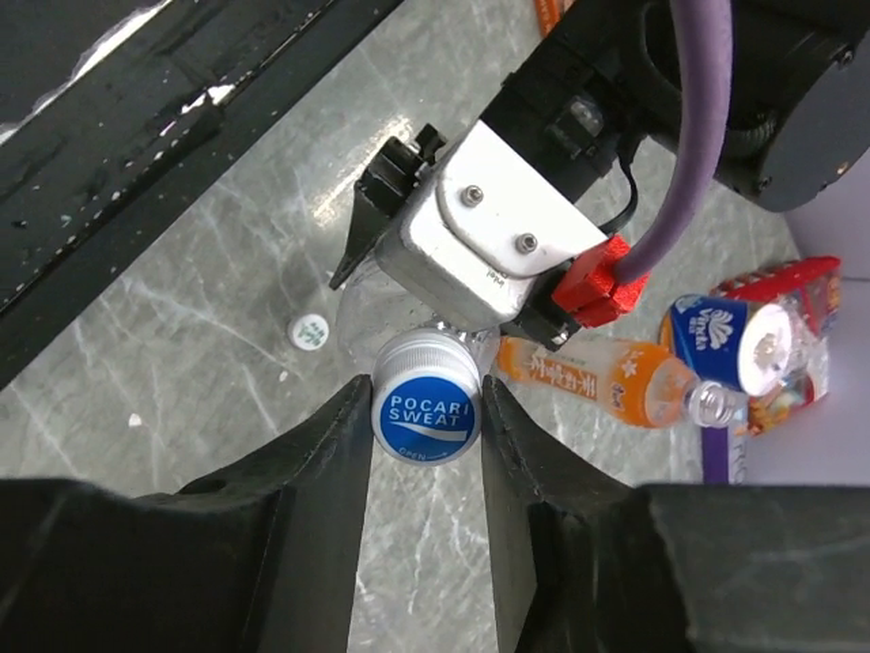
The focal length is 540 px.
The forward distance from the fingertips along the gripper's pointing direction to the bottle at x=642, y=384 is 13 cm.
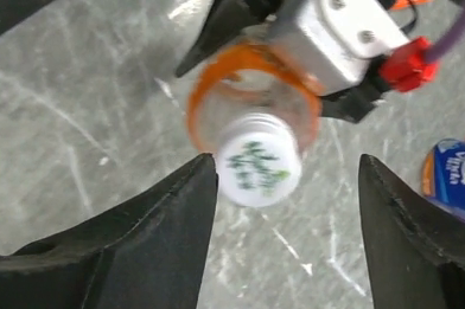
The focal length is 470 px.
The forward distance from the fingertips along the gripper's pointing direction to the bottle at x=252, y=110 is 4 cm.
